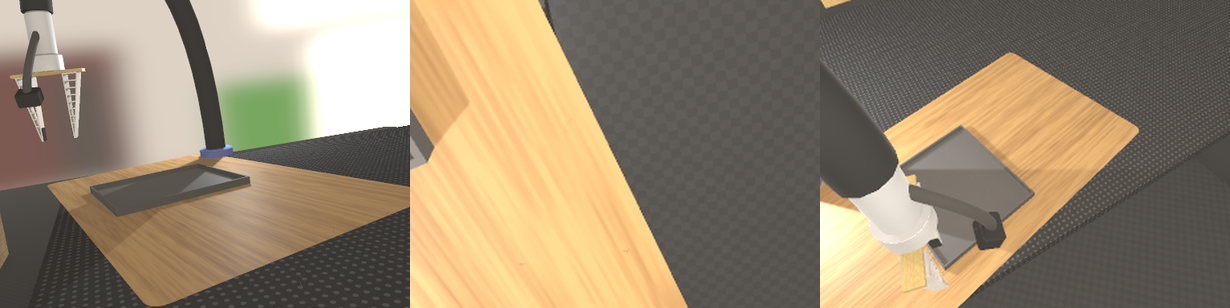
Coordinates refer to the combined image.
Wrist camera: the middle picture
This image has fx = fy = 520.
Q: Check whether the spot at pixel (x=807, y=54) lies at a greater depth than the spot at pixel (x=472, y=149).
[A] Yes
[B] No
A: A
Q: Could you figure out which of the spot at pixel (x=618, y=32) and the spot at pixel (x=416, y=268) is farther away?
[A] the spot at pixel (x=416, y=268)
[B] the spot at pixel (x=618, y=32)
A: B
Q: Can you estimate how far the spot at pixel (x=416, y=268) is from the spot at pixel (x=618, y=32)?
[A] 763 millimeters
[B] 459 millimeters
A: A
